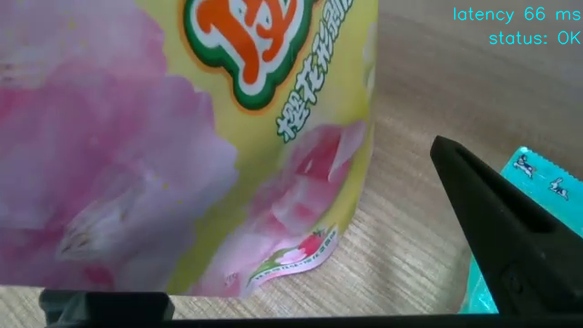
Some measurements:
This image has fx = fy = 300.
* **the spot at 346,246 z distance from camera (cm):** 17.5
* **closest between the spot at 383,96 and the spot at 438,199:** spot at 438,199
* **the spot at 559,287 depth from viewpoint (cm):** 6.3
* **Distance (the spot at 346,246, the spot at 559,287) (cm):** 11.7
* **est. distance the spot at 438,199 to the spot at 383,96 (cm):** 8.5
